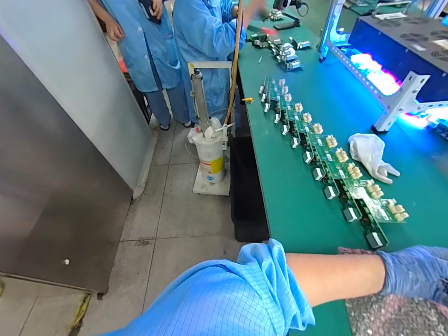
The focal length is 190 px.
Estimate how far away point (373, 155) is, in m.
0.476
